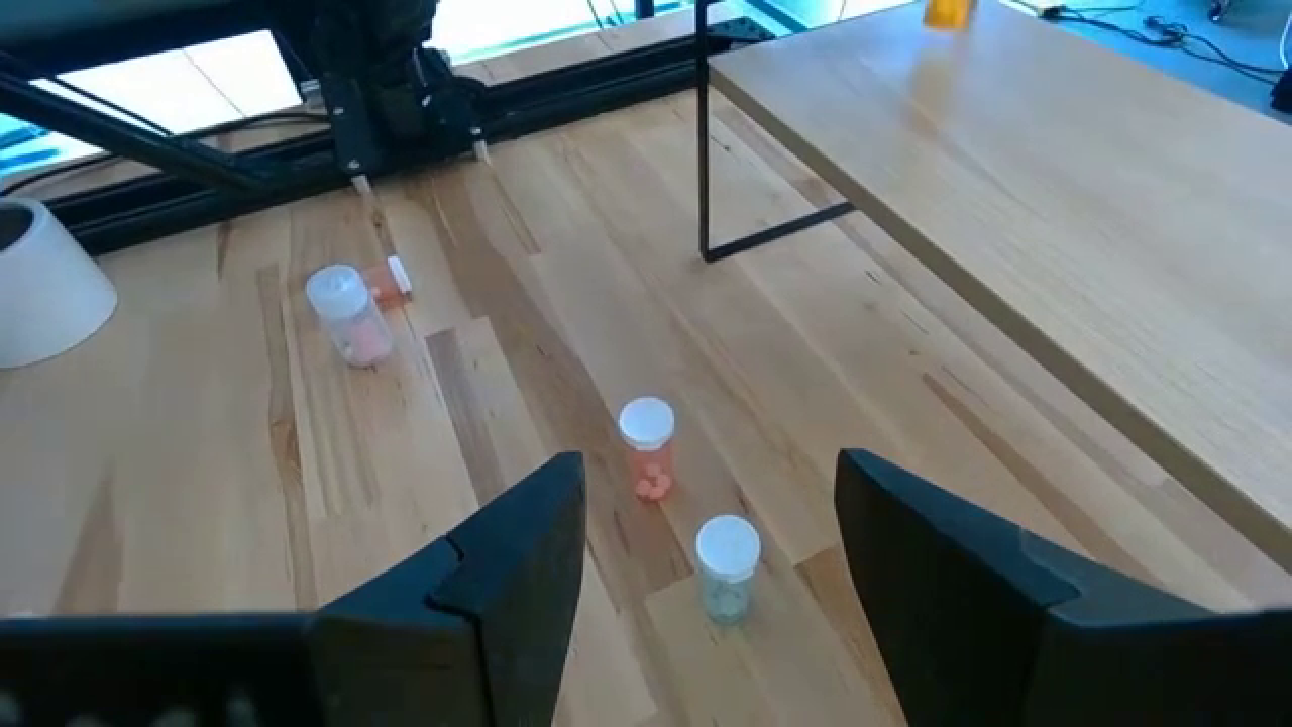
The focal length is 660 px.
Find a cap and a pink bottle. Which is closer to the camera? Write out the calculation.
Cap: at (338, 293), depth ~ 39.3 cm
Pink bottle: at (649, 412), depth ~ 31.6 cm
Compare the depths: 31.6 < 39.3
Answer: pink bottle
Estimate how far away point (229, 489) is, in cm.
37.1
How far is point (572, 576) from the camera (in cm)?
9.3
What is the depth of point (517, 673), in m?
0.070
